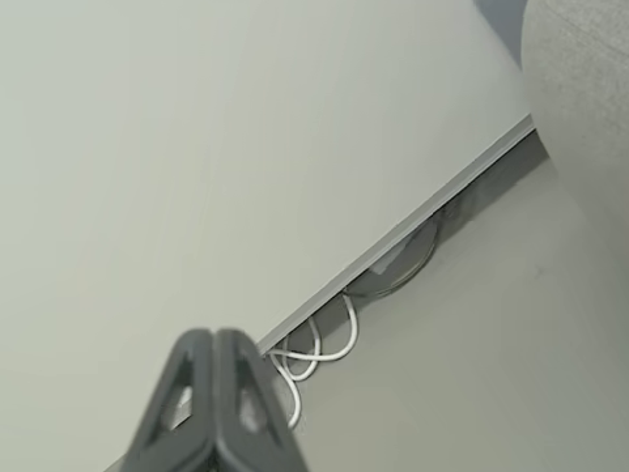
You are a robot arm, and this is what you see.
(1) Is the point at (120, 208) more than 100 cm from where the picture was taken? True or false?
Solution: false
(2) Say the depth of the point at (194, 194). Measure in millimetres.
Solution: approximately 707 mm
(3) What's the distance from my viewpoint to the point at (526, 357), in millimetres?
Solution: approximately 664 mm
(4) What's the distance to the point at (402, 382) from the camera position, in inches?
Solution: approximately 29.2 in
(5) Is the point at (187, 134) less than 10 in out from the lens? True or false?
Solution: false
